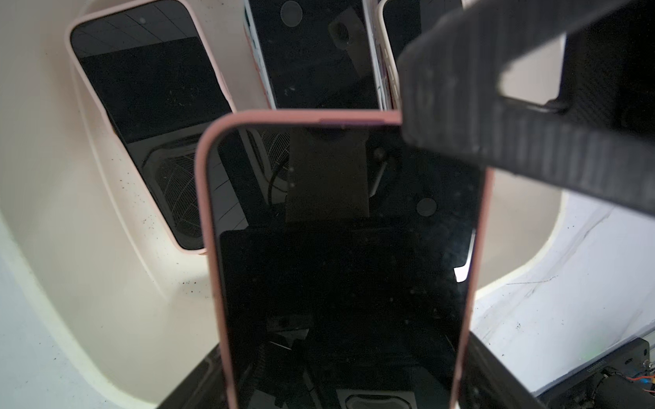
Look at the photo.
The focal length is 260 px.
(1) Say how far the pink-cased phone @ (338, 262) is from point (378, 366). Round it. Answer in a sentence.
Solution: In the real scene, the pink-cased phone @ (338, 262) and point (378, 366) are separated by 3cm, point to point.
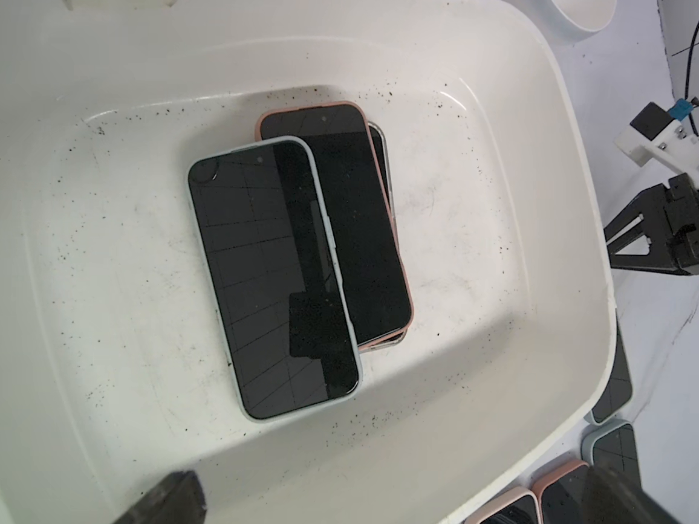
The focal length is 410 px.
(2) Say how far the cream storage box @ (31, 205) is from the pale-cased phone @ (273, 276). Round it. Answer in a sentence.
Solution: In the real scene, the cream storage box @ (31, 205) and the pale-cased phone @ (273, 276) are separated by 12cm, point to point.
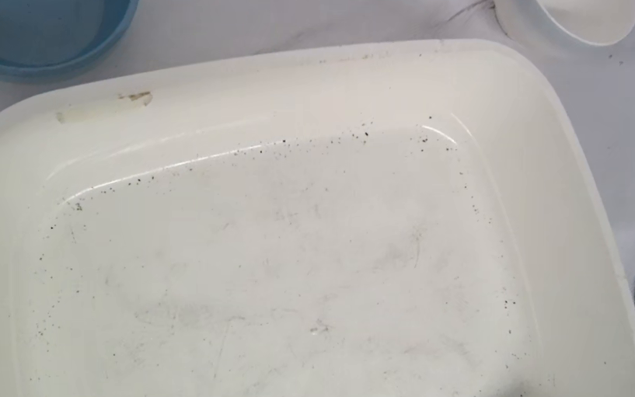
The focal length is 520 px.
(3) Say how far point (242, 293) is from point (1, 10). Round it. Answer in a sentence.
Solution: In the real scene, point (242, 293) and point (1, 10) are separated by 21cm, point to point.
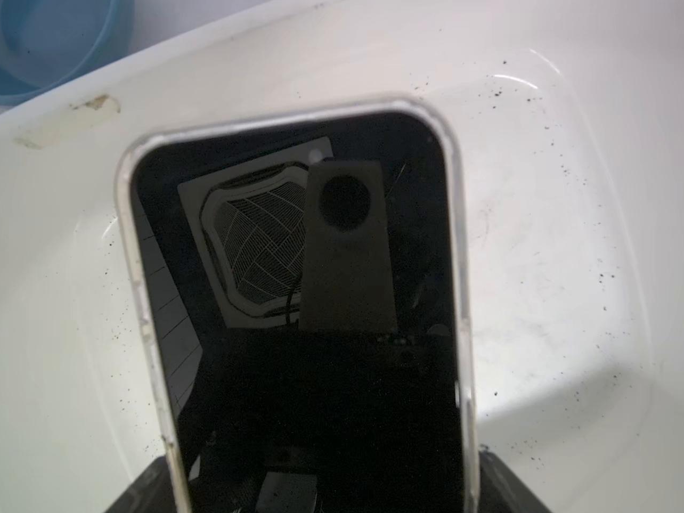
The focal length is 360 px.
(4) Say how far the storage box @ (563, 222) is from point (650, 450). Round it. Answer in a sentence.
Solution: In the real scene, the storage box @ (563, 222) and point (650, 450) are separated by 13cm, point to point.
